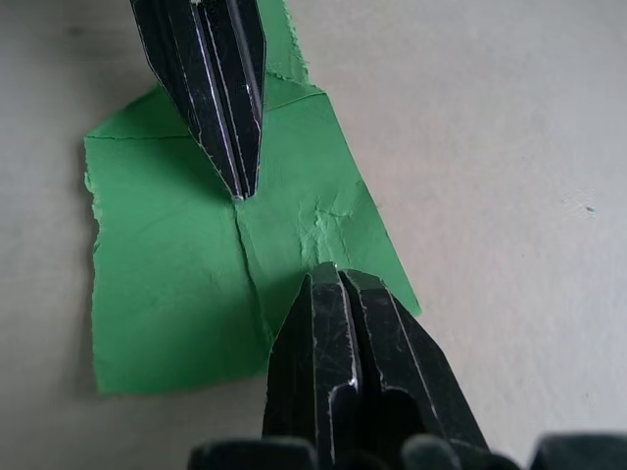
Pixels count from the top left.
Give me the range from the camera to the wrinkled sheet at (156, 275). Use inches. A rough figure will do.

4 inches

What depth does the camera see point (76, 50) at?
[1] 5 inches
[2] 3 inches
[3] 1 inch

1

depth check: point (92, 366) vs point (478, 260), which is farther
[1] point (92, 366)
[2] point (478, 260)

2

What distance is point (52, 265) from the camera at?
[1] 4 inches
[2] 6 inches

1

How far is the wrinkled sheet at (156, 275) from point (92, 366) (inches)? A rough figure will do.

1 inch

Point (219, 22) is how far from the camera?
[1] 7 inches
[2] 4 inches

2

